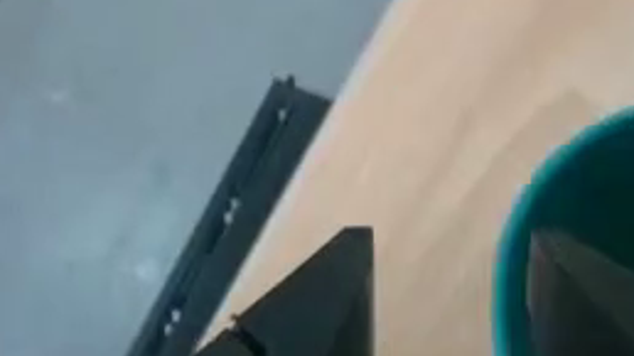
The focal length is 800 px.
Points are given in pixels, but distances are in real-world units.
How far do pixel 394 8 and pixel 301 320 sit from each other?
207 millimetres

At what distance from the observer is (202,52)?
142.7 cm

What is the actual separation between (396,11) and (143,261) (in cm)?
111.3

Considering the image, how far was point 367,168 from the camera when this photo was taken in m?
0.25

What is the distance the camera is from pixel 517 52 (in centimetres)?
25.5

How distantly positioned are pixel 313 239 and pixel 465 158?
0.05m

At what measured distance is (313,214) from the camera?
252mm

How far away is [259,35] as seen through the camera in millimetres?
1419

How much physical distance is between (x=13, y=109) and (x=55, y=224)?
0.24 meters

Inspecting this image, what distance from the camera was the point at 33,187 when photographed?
4.585 feet

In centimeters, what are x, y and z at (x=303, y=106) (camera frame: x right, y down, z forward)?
(-1.1, -6.9, 76.7)

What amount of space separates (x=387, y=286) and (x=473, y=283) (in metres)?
0.03

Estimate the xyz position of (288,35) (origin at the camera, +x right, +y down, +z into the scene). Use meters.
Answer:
(-0.048, -0.254, 1.409)

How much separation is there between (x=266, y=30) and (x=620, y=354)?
4.530 ft

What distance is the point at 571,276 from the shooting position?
0.284ft

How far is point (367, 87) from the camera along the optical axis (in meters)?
0.26

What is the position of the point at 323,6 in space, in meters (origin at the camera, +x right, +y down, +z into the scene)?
(0.013, -0.310, 1.418)

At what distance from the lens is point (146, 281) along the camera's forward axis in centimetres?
131.1
